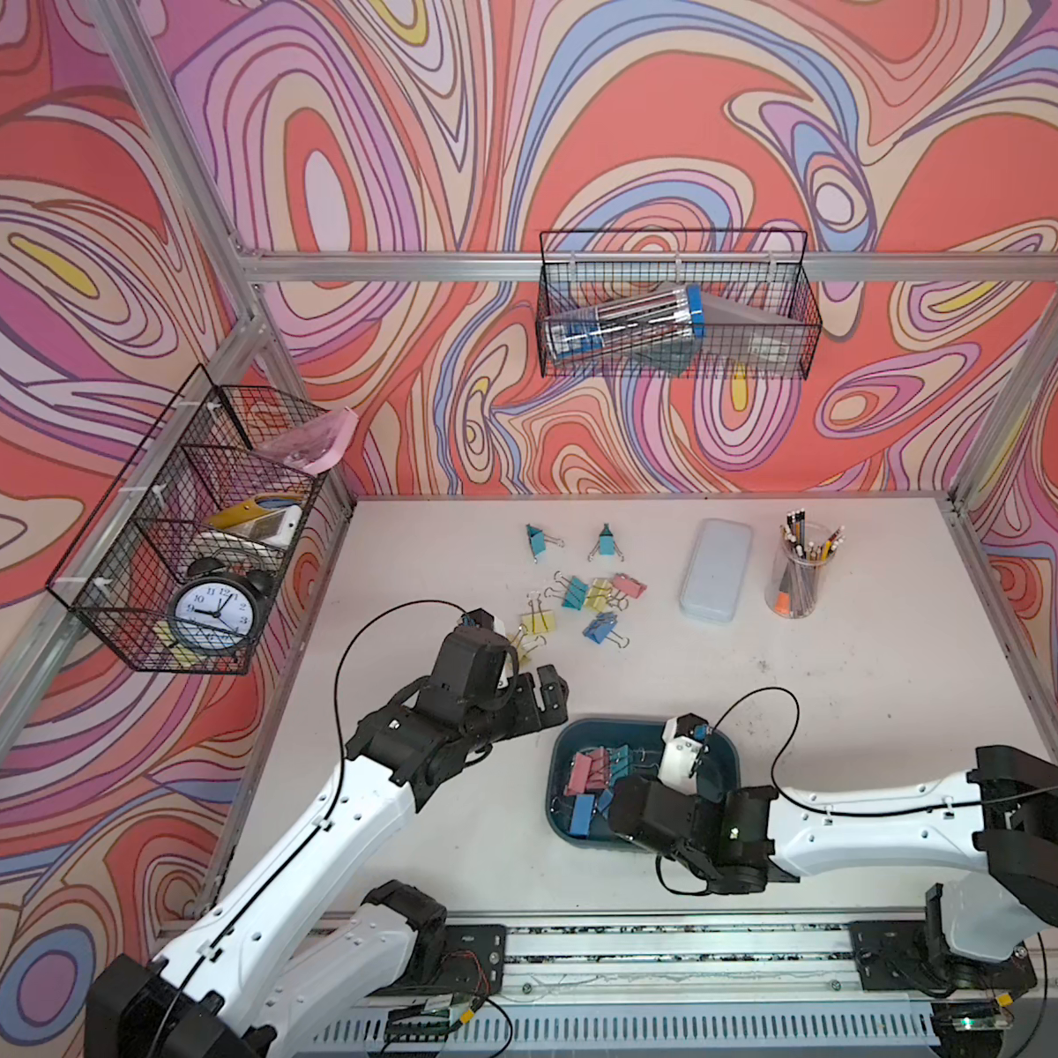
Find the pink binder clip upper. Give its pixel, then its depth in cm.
(632, 589), 107.9 cm
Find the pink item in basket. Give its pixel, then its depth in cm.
(314, 445), 78.6 cm
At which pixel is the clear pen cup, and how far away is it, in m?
(803, 552), 0.932 m
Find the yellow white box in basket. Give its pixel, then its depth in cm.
(275, 521), 75.3 cm
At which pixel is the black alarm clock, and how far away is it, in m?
(214, 613), 0.686 m
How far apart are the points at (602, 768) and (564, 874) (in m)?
0.136
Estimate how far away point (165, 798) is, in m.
0.789
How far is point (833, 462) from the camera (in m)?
1.211
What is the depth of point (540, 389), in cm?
109.6
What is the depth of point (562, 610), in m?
1.064
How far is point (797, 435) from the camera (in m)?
1.170
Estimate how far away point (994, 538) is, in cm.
117.7
